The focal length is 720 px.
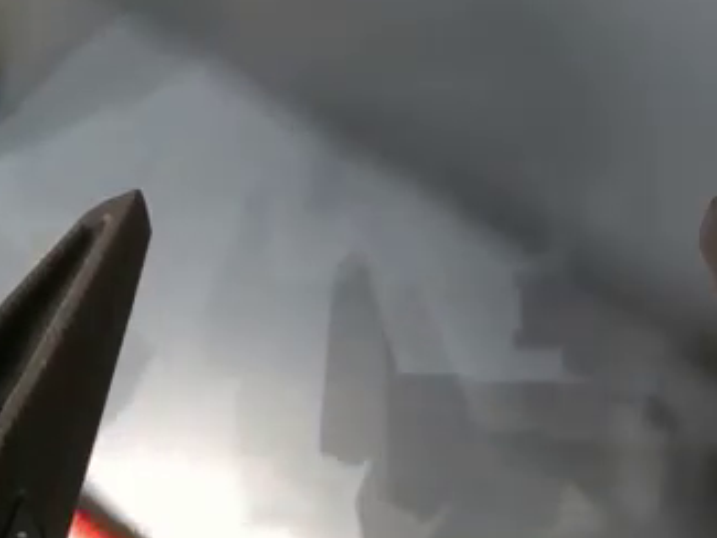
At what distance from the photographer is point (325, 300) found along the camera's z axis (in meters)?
0.25

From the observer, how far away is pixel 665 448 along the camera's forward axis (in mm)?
227

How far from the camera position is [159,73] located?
28.6 centimetres

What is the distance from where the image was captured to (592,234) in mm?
250

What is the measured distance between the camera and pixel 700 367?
234 millimetres

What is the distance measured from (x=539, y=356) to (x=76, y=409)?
17.3 centimetres

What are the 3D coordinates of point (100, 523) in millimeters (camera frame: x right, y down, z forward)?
(-81, 80, 232)

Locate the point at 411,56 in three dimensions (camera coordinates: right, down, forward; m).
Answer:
(0.021, -0.084, 0.280)

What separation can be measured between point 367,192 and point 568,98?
8.5 centimetres

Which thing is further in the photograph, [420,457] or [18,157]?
[18,157]

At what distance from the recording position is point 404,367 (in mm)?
240

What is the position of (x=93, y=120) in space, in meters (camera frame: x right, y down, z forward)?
(-0.103, -0.058, 0.281)

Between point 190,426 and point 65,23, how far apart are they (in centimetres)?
17.8

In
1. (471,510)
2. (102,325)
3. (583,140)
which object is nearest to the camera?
(102,325)

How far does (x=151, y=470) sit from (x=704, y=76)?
0.24 m

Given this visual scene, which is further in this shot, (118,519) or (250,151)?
(250,151)

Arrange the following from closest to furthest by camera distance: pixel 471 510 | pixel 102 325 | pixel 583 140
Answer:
pixel 102 325 < pixel 471 510 < pixel 583 140

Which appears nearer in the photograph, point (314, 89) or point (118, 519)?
point (118, 519)

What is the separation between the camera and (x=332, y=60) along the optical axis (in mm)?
282

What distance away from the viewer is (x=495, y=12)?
28.4 centimetres

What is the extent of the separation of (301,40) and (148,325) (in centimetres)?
12.6

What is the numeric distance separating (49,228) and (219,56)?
0.09m

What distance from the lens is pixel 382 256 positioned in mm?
254
